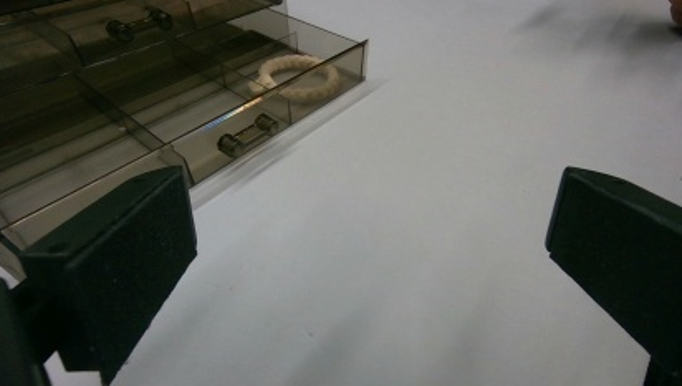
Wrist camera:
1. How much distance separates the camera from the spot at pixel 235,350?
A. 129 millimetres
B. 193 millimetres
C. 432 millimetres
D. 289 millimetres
A
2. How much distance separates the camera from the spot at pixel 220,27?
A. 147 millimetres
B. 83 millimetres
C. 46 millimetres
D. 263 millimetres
D
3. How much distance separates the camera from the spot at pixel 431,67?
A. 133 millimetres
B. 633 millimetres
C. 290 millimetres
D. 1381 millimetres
C
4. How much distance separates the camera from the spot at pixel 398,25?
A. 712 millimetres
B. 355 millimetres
B
